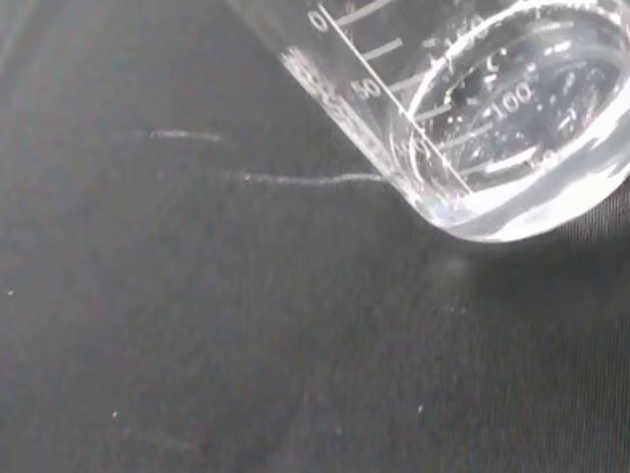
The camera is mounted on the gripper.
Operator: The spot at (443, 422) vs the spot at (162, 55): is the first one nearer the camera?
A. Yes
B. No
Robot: A.
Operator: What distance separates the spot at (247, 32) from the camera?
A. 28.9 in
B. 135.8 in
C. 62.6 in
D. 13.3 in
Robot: D.
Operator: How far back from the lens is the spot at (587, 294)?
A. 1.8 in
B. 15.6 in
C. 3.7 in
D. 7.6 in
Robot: D.
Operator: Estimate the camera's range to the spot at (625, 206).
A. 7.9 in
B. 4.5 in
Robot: A.
